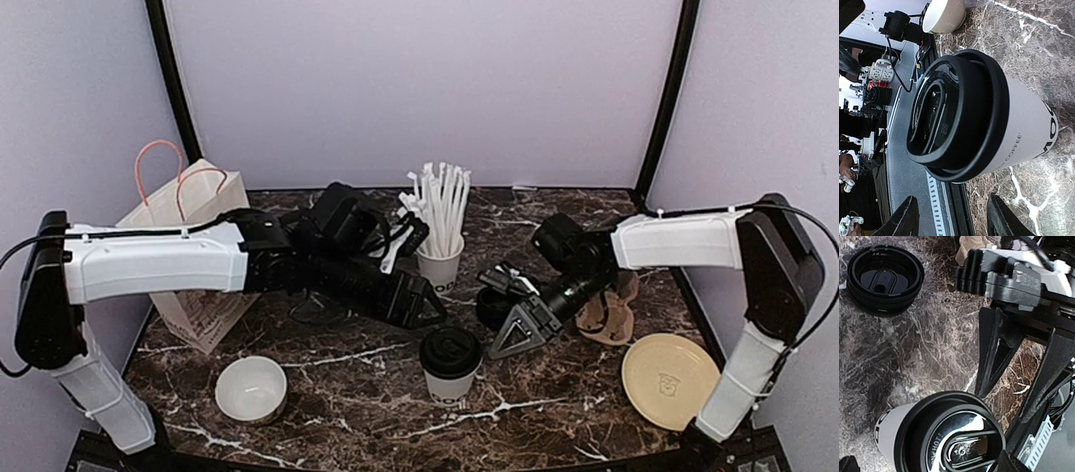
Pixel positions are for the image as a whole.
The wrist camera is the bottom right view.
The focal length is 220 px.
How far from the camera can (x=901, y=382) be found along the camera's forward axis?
258 millimetres

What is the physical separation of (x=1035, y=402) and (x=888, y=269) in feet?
0.72

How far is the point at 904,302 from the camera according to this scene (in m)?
0.23

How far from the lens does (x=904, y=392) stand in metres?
0.26

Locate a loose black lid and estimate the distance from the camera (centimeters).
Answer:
(884, 280), 23.6 centimeters

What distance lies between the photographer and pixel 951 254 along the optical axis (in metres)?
0.36

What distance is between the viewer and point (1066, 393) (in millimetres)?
493

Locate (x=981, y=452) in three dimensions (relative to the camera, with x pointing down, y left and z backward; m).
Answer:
(0.074, -0.020, -0.153)

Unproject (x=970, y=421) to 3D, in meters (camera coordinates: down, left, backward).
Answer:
(0.047, -0.010, -0.151)

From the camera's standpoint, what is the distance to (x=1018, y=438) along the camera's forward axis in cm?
36.8

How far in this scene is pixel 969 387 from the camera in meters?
0.32

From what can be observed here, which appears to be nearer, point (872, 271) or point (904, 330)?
point (872, 271)

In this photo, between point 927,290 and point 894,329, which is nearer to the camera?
point 894,329

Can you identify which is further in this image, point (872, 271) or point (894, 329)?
point (894, 329)

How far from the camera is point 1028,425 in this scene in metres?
0.39

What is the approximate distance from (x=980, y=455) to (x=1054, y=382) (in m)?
0.09

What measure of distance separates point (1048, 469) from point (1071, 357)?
386 mm
